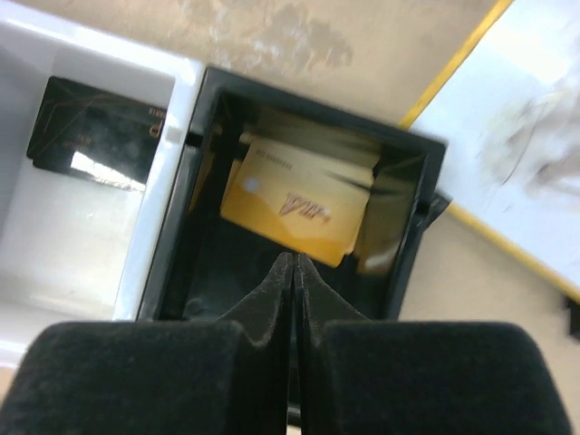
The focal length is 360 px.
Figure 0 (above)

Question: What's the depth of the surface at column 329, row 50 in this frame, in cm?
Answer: 24.1 cm, roughly.

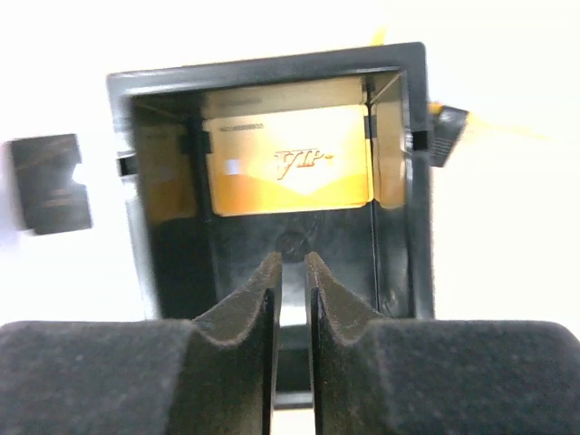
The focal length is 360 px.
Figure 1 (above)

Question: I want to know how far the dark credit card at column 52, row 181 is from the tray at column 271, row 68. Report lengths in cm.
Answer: approx 16.7 cm

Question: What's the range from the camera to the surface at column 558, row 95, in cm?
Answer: The surface at column 558, row 95 sits about 19.6 cm away.

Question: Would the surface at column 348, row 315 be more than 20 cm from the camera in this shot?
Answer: no

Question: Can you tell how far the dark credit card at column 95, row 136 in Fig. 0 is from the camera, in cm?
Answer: Somewhere near 22.0 cm.

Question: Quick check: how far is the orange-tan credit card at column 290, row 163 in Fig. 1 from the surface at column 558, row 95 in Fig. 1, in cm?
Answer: The distance is about 15.4 cm.

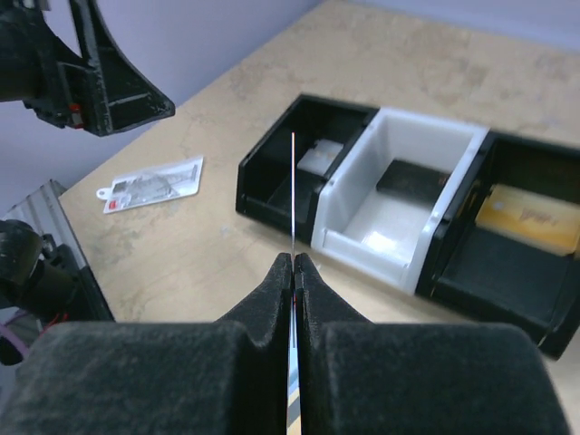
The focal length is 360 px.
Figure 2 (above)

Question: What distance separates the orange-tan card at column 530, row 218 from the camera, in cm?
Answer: Roughly 36.8 cm.

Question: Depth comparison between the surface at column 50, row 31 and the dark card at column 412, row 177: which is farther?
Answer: The dark card at column 412, row 177, by depth.

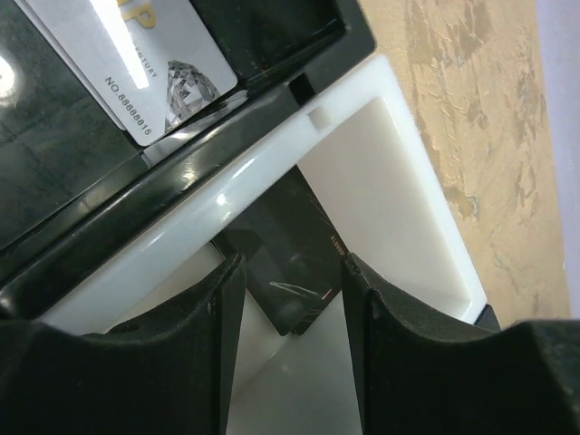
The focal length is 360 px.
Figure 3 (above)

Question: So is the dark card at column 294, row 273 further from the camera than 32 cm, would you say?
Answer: no

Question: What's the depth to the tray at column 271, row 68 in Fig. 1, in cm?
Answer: The depth is 13.4 cm.

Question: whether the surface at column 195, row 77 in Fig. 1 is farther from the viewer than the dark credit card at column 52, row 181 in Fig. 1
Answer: no

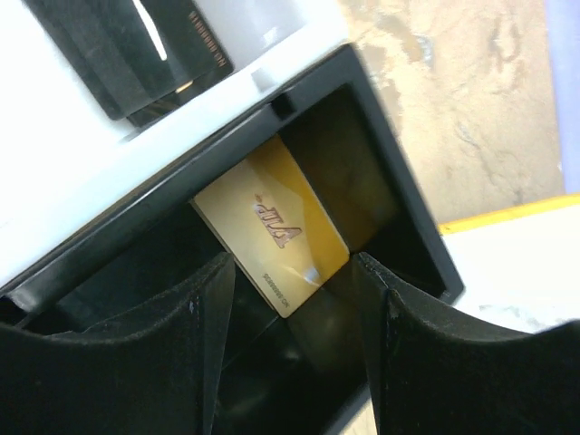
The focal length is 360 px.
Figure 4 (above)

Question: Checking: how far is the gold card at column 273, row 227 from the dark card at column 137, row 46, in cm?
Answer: Close to 10.2 cm.

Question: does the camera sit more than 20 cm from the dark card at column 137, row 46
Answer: no

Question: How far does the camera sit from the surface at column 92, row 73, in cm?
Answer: 14.1 cm.

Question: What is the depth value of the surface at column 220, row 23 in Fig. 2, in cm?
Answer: Looks like 70.7 cm.

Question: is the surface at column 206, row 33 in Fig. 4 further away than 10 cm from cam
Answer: yes

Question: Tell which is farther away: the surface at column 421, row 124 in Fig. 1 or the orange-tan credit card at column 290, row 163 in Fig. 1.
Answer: That's the orange-tan credit card at column 290, row 163 in Fig. 1.

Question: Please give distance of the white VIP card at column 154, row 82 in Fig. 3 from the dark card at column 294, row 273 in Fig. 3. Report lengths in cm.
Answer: 11.0 cm

